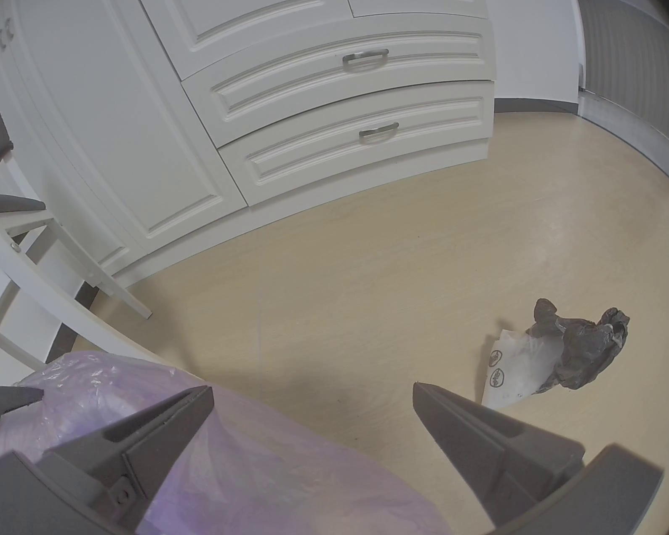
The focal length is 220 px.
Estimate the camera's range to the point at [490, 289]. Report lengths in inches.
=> Looks like 13.4 inches.
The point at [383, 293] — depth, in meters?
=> Estimated at 0.390 meters.
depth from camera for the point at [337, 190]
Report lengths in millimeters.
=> 625 millimeters from the camera.
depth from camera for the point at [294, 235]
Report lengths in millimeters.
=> The depth is 572 millimeters.
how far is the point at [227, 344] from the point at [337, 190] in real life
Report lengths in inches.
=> Close to 19.5 inches.
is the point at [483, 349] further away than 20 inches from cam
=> No.
